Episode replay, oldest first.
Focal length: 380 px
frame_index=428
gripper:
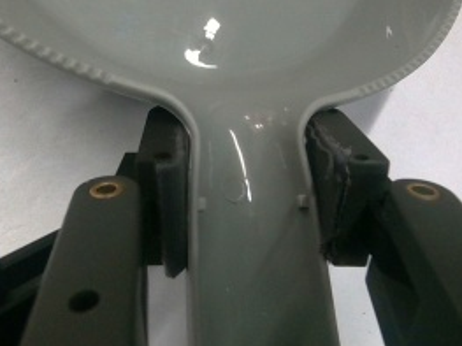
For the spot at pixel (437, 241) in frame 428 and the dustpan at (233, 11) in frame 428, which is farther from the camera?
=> The dustpan at (233, 11) in frame 428.
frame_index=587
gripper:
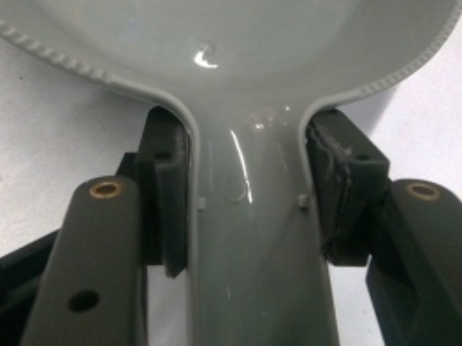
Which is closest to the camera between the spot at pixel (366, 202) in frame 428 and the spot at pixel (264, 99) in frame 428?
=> The spot at pixel (366, 202) in frame 428.
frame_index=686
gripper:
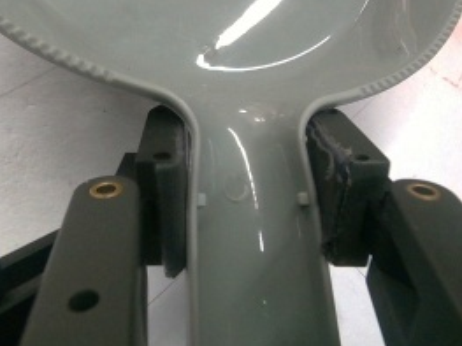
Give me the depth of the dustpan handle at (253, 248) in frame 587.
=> Roughly 87 mm.
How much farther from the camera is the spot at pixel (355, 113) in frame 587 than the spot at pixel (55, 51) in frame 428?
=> 58 mm.
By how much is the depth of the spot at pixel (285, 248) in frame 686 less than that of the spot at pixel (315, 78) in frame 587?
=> 33 mm.
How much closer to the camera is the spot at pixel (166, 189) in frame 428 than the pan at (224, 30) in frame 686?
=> 48 mm.
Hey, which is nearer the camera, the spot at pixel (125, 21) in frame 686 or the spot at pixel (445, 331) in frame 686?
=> The spot at pixel (445, 331) in frame 686.
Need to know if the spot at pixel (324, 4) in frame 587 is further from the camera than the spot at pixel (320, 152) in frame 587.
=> Yep.
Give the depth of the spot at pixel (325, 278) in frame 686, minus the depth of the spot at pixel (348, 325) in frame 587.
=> -44 mm.
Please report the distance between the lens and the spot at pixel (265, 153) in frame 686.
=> Roughly 94 mm.
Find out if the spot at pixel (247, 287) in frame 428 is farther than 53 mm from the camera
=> Yep.
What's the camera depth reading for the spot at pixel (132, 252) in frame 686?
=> Roughly 62 mm.
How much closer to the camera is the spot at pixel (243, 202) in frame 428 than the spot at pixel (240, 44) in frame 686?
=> 37 mm.
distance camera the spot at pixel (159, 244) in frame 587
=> Roughly 85 mm.
